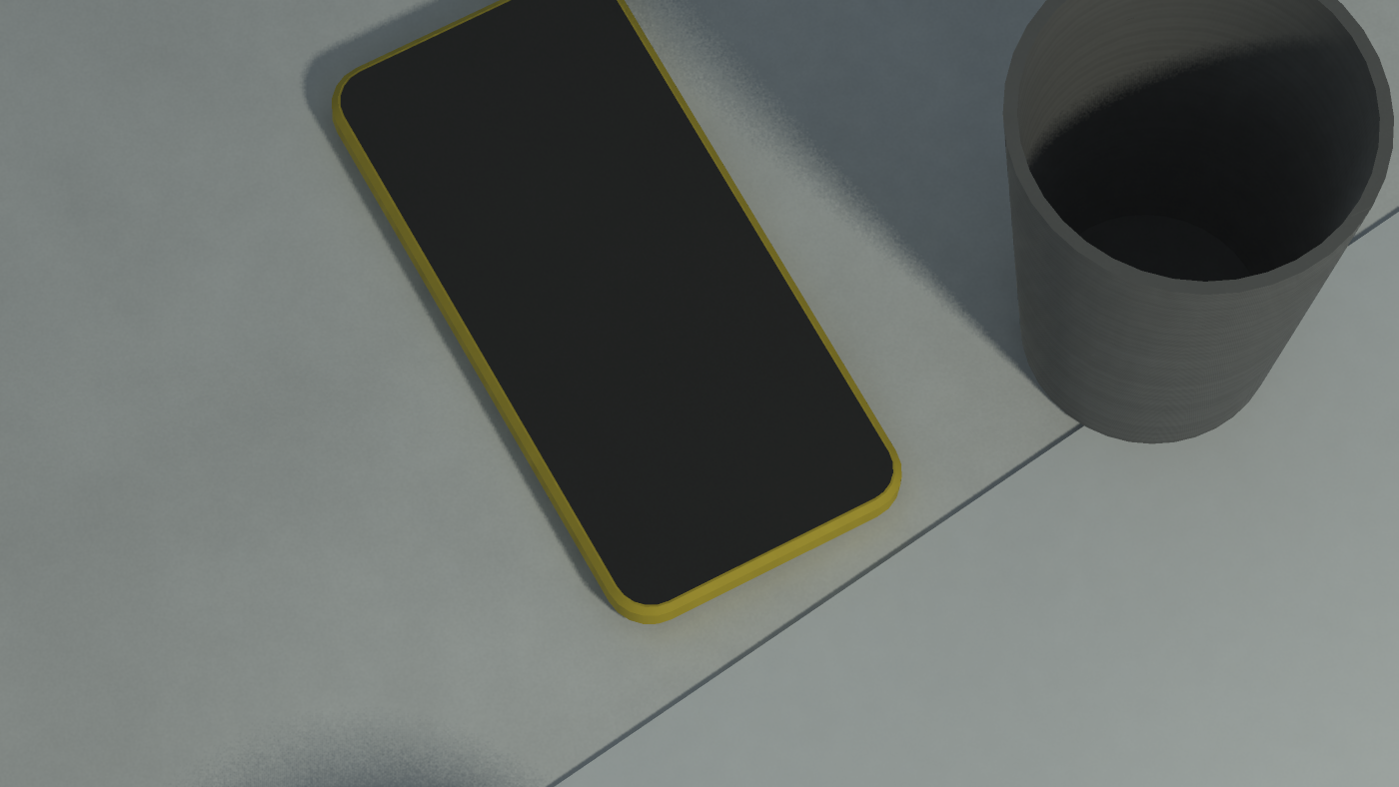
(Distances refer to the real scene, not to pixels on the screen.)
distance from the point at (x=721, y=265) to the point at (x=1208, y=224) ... 0.11 meters.
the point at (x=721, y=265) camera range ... 1.45 meters.
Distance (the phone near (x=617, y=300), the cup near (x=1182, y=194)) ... 0.13 meters.
